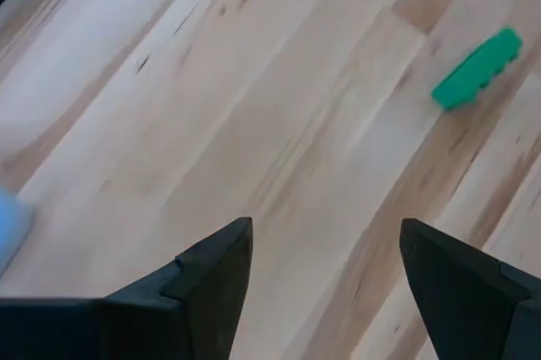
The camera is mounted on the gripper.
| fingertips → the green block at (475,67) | 0.207 meters. |
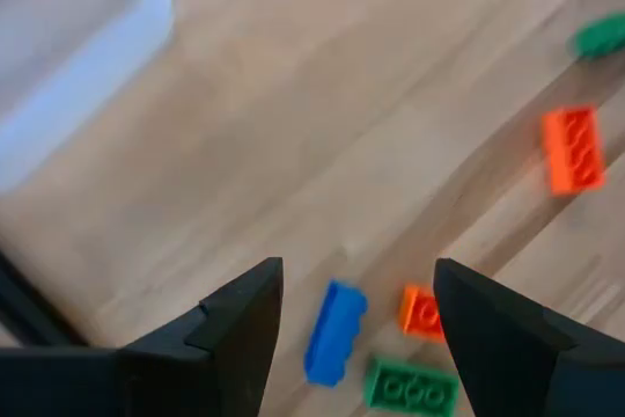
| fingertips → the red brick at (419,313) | 0.179 meters. |
